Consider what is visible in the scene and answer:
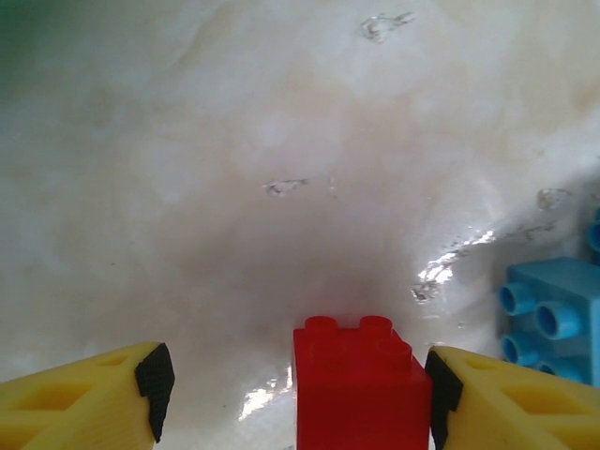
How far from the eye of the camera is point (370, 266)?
11.2 cm

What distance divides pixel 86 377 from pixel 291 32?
0.10 m

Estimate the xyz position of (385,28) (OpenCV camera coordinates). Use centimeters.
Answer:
(2.6, -5.6, 10.3)

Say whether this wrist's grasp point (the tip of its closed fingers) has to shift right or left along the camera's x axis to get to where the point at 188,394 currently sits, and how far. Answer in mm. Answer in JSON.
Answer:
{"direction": "left", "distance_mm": 34}

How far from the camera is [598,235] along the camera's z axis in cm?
10.9

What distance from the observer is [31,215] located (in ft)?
0.35

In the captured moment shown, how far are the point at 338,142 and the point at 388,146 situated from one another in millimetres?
15

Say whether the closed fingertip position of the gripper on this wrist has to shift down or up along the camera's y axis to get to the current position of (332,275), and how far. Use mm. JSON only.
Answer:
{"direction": "up", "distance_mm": 20}

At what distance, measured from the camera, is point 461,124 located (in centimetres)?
10.7

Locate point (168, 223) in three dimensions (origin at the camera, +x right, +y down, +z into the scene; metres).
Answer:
(-0.037, -0.001, 0.108)

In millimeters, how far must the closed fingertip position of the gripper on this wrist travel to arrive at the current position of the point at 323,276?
28

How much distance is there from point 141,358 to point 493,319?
0.10 meters

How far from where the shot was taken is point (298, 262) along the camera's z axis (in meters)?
0.11

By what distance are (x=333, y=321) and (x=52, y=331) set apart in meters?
0.09

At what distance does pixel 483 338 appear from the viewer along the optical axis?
0.382 ft

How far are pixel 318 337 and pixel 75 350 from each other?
75mm

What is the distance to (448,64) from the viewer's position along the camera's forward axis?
10.5 cm

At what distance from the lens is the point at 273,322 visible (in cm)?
11.3

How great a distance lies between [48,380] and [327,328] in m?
0.07

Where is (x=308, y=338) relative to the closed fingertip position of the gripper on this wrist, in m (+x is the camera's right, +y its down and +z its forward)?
(0.003, -0.004, 0.008)

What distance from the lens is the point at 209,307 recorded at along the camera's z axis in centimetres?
11.2

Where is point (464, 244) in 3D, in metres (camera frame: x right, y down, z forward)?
(0.052, 0.005, 0.112)
